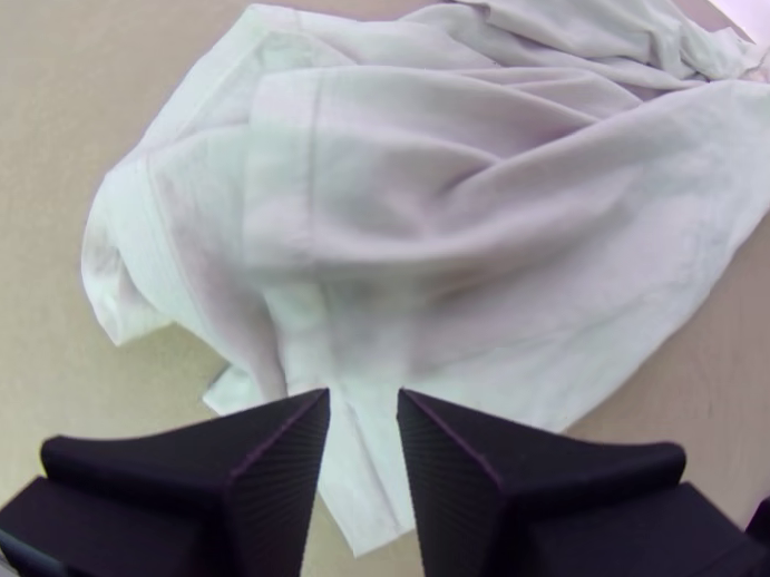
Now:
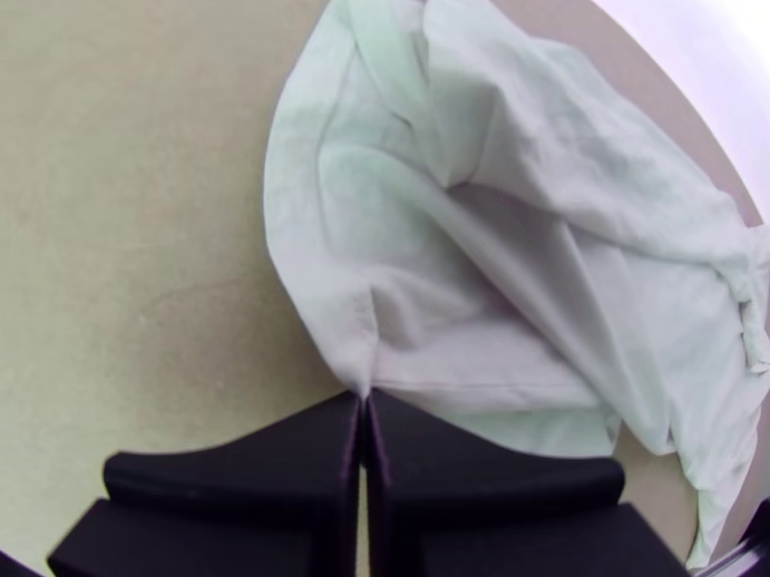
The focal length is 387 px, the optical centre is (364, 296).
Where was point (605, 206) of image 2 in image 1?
[563, 71]
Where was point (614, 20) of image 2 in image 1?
out of view
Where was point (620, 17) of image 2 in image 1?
out of view
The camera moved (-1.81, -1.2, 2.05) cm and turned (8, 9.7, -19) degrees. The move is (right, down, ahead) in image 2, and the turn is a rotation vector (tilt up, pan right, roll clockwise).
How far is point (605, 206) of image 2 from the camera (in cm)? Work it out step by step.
In image 1: (563, 71)
Lens distortion: too large to triangulate
Depth by eye ≈ 16.0 cm
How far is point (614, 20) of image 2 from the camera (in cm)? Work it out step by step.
In image 1: out of view, so can't triangulate
Depth by eye ≈ 26.2 cm
